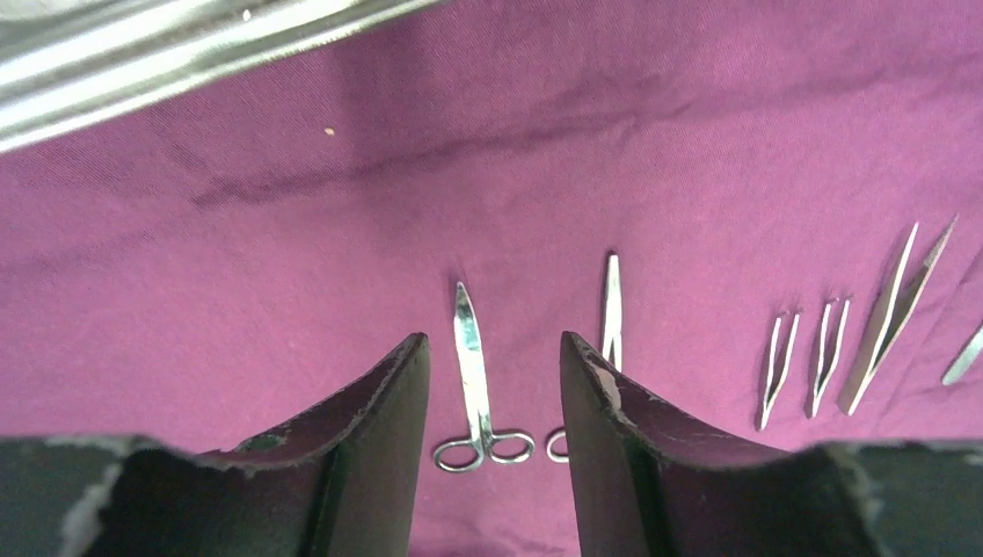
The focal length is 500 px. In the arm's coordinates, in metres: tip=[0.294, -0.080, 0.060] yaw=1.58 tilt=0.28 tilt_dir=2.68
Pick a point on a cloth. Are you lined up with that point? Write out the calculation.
Cloth: pixel (728, 138)
Where the gripper would land: (476, 254)
Error right in the image ≈ 0.088 m
Error up in the image ≈ 0.041 m
Image right, in the arm's axes = (cos(yaw), sin(yaw)) = (cos(1.58), sin(1.58)) = (-0.009, 1.000)
Image up, in the arm's axes = (-sin(yaw), cos(yaw)) = (-1.000, -0.009)
Move = error right × image right + error up × image up = 0.088 × (-0.009, 1.000) + 0.041 × (-1.000, -0.009) = (-0.042, 0.088) m
Target = tip + move = (0.294, -0.080) + (-0.042, 0.088) = (0.252, 0.008) m
Length of the move = √((-0.042)² + 0.088²) = 0.098 m
Lined up (within 0.02 m)? 0.098 ≥ 0.02, so no
